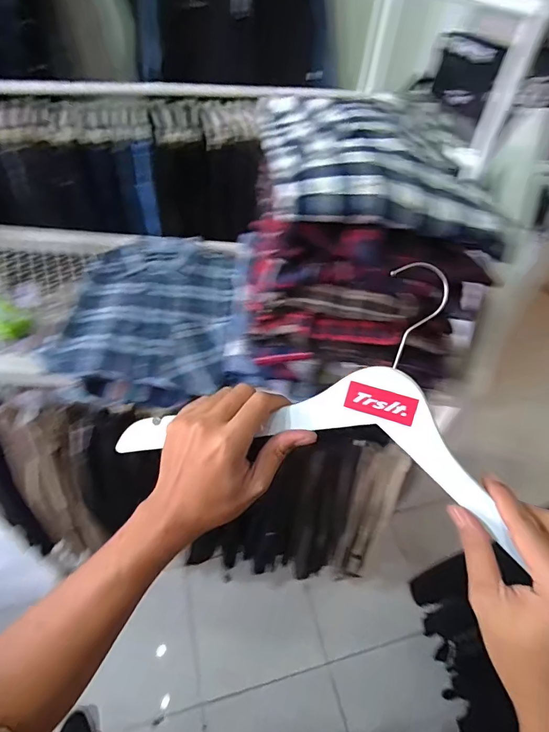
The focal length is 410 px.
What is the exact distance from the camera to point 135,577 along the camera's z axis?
0.320 metres

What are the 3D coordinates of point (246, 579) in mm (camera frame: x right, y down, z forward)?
(-96, 731, 1403)

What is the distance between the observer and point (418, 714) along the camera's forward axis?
1.140 meters

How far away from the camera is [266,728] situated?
1217mm

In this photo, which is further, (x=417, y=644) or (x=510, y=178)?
(x=417, y=644)

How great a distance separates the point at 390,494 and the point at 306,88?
1403 millimetres

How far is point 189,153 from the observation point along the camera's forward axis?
4.160 feet

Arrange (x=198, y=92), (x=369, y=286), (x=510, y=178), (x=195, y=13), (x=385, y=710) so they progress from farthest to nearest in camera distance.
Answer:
(x=198, y=92) > (x=195, y=13) > (x=385, y=710) > (x=510, y=178) > (x=369, y=286)

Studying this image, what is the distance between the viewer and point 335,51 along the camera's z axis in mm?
1394

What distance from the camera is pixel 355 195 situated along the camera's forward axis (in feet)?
1.295

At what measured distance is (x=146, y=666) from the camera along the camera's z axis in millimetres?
1233

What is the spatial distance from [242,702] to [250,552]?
1.919 ft

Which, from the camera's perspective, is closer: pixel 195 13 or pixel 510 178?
pixel 510 178

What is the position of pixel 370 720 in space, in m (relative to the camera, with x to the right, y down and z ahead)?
(0.276, 1.026, 1.184)

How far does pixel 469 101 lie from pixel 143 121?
3.362 ft

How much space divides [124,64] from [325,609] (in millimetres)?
2002

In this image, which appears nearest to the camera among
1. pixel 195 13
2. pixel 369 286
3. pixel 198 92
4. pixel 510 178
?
pixel 369 286

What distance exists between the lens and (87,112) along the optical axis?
129.2 cm

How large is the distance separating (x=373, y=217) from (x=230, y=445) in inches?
10.24

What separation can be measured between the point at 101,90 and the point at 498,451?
2158mm

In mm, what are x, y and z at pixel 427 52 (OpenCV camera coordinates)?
(515, -1054, 1377)

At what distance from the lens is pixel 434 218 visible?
406mm

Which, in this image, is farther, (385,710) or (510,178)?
(385,710)
